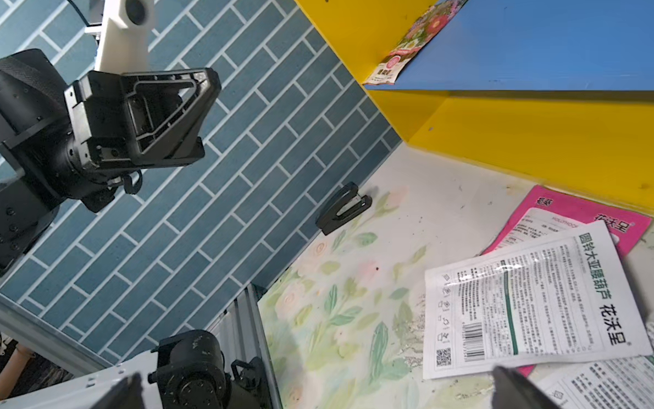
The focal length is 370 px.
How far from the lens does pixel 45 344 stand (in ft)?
2.13

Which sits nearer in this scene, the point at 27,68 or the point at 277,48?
the point at 27,68

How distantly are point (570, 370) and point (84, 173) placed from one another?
408 millimetres

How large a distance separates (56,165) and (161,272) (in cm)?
43.9

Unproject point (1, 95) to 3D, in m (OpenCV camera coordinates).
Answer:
(-0.261, -0.081, 0.278)

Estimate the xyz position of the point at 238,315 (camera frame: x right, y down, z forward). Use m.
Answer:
(-0.168, 0.192, 0.705)

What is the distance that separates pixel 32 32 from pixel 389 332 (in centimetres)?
65.2

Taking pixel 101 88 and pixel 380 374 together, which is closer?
pixel 101 88

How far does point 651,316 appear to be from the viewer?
28.2cm

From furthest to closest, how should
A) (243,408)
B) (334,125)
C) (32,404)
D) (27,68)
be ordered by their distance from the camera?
1. (334,125)
2. (243,408)
3. (32,404)
4. (27,68)

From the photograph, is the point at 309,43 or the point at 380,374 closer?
the point at 380,374

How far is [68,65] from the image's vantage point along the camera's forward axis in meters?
0.56

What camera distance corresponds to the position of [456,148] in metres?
0.55

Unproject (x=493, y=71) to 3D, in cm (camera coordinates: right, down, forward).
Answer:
(15.5, -11.7, 34.9)

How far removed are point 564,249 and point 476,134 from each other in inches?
8.97

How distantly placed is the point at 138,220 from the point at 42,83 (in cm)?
40.5

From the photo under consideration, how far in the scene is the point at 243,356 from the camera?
604 mm

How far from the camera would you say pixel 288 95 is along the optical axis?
2.260 ft

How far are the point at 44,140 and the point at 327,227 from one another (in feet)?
1.48

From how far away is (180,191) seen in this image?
2.208 ft

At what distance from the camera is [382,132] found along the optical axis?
767 millimetres

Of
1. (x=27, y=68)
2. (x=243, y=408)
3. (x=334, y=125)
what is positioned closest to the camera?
(x=27, y=68)

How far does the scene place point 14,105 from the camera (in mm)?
281
